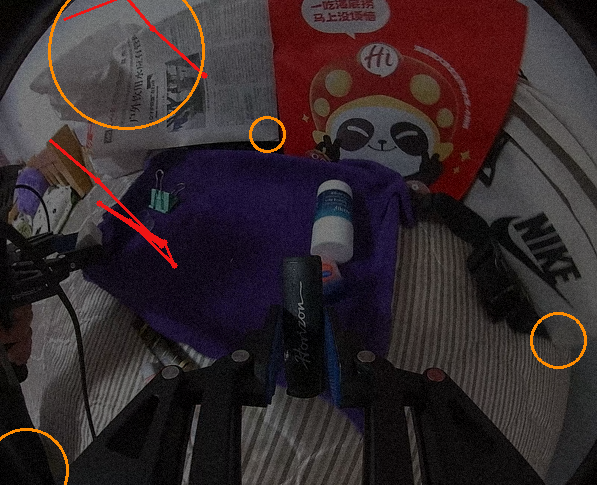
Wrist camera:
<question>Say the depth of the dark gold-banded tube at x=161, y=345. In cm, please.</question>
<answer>16.2 cm</answer>
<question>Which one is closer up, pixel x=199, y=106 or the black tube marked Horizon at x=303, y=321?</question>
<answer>the black tube marked Horizon at x=303, y=321</answer>
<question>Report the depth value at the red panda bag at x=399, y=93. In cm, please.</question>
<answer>15.5 cm</answer>
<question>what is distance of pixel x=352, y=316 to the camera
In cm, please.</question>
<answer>17.8 cm</answer>
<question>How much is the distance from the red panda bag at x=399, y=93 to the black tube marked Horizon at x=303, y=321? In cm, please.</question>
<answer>20.1 cm</answer>
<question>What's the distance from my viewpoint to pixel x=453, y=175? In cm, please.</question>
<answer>20.1 cm</answer>
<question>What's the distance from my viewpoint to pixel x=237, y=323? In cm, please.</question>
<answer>18.0 cm</answer>
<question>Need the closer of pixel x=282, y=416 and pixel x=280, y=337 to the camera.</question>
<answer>pixel x=280, y=337</answer>
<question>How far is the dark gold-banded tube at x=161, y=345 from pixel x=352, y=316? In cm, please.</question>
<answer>16.9 cm</answer>
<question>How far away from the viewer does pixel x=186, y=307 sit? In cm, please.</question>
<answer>18.7 cm</answer>
